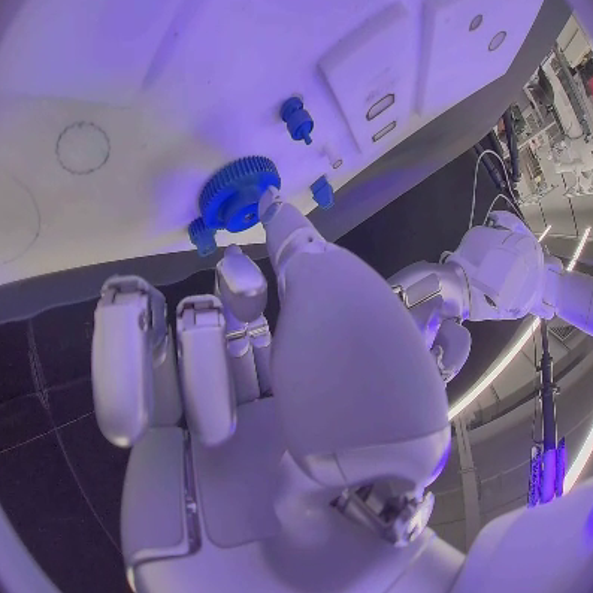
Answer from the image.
Can you tell how much farther the camera is from the spot at (398, 135) than from the gear @ (236, 193)?
1. 77 mm 2. 18 mm 3. 48 mm 4. 30 mm
-> 3.
Can you tell how much farther the camera is from the spot at (341, 144) than from the short blue peg @ (296, 120)?
1. 60 mm 2. 33 mm
-> 1.
Can you tell how much farther the camera is from the spot at (401, 114) than from the spot at (254, 56)?
1. 24 mm 2. 34 mm 3. 71 mm 4. 49 mm
-> 3.
Can you tell how much farther the camera is from the spot at (445, 114) than from the spot at (318, 88)?
1. 137 mm 2. 78 mm 3. 45 mm
-> 2.
is the camera less than 300 mm away from the spot at (320, 169)
1. Yes 2. No
-> 1.
Based on this photo, what's the distance between the short blue peg @ (296, 120) and the gear @ (236, 193)?
1. 52 mm 2. 128 mm 3. 33 mm 4. 82 mm
-> 1.
